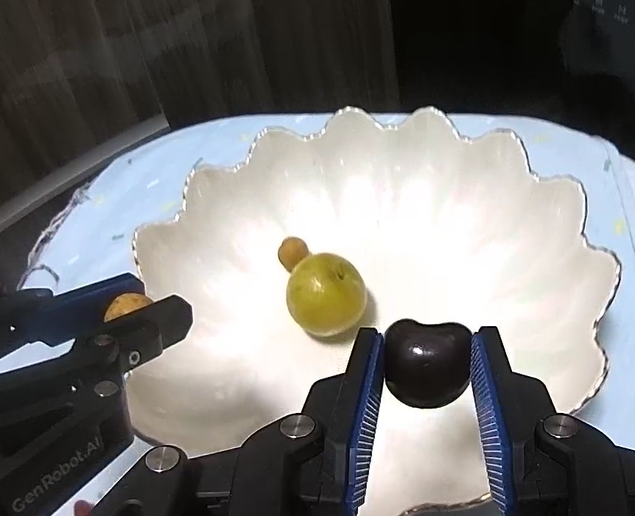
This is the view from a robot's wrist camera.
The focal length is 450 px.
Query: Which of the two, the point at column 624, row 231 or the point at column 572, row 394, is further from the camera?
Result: the point at column 624, row 231
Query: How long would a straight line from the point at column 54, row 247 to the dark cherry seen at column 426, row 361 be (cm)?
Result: 41.7 centimeters
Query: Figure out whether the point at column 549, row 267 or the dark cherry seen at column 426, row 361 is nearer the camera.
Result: the dark cherry seen at column 426, row 361
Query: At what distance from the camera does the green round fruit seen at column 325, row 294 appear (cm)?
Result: 25.2 centimeters
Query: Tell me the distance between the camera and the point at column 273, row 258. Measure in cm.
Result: 33.1 centimeters
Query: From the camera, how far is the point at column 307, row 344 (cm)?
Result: 28.0 centimeters
